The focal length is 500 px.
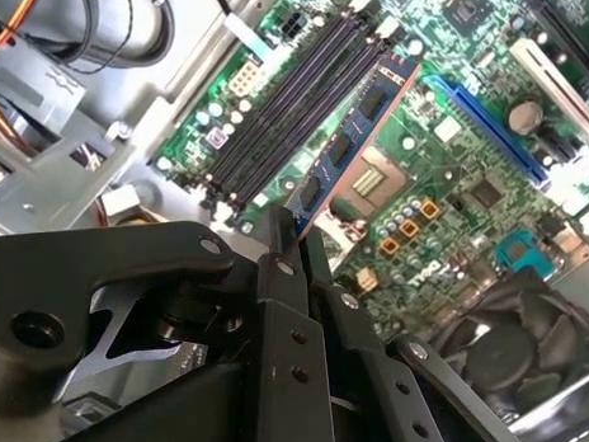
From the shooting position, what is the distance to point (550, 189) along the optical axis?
350mm

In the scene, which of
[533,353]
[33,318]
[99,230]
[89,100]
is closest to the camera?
[33,318]

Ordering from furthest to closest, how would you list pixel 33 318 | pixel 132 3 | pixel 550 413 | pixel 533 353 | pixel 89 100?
pixel 89 100 > pixel 132 3 > pixel 533 353 > pixel 550 413 > pixel 33 318

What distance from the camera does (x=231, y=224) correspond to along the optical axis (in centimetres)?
33.8

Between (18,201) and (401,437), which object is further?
(18,201)

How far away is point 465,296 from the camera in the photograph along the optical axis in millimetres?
383

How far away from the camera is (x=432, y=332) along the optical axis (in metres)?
0.396

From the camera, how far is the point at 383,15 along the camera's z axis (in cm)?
29.3

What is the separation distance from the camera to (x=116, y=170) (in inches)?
11.26

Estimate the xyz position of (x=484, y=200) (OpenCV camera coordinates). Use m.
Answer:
(0.129, -0.014, 0.350)

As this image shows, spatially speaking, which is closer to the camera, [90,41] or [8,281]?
[8,281]

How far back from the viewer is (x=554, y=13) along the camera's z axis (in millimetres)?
298

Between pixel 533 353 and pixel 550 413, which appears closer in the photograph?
pixel 550 413

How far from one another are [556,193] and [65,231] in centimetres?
34.3

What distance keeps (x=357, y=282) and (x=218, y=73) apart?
17.7 cm

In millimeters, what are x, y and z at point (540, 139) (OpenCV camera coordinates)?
(158, -52, 334)

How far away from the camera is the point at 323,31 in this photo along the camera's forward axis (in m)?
0.303

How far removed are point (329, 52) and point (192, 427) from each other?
27.1 centimetres

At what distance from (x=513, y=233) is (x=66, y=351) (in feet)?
1.149

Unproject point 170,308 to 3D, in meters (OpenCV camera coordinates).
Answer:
(-0.026, 0.018, 0.104)

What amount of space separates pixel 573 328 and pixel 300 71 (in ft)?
0.678

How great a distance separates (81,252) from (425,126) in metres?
0.280

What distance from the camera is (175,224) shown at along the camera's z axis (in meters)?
0.111
